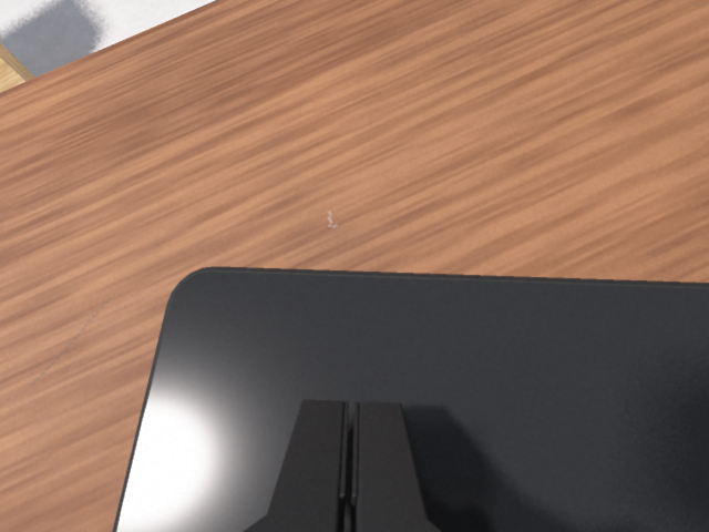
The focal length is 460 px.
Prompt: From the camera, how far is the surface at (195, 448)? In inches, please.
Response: It's about 3.7 in away.

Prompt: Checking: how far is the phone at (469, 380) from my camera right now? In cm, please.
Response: That's 9.2 cm.

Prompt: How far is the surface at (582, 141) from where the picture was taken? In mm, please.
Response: I'd estimate 118 mm.

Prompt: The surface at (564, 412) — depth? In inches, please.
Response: Around 3.5 in.

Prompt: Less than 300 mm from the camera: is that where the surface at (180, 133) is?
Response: Yes

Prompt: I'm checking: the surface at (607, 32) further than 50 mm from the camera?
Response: Yes

